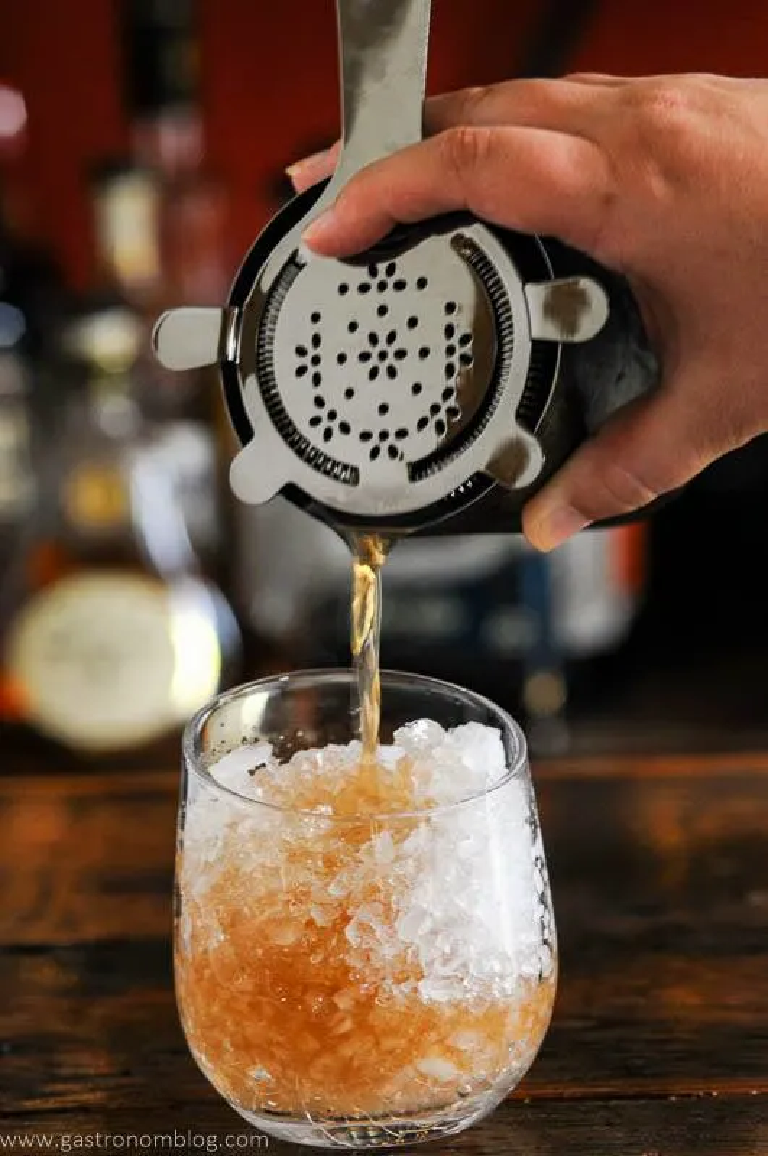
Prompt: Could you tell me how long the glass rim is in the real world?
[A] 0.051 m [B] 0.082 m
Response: B

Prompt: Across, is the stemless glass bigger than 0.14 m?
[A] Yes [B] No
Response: B

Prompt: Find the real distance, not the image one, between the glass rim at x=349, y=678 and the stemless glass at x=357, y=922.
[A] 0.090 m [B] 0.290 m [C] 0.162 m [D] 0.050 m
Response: A

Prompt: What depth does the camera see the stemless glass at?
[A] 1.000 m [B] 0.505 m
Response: B

